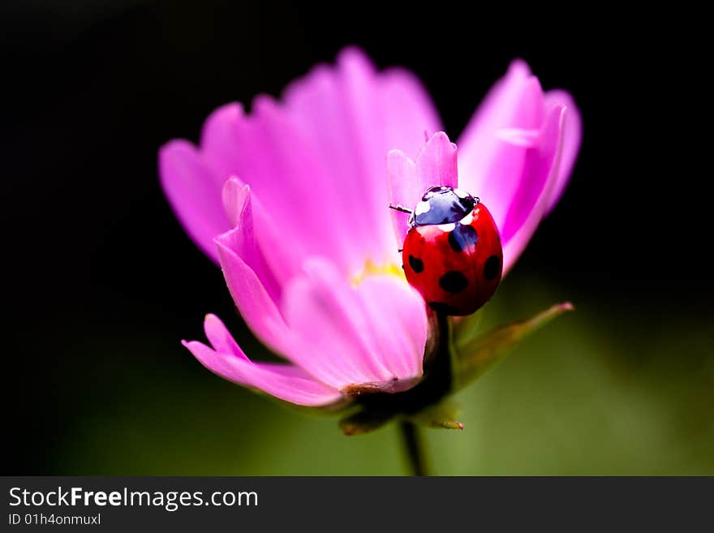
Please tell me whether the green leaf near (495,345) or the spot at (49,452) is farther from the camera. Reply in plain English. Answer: The spot at (49,452) lies farther out.
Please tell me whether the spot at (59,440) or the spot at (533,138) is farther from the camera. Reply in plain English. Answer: The spot at (59,440) lies farther out.
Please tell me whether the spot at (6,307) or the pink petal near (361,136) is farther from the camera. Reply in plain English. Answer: The spot at (6,307) lies farther out.
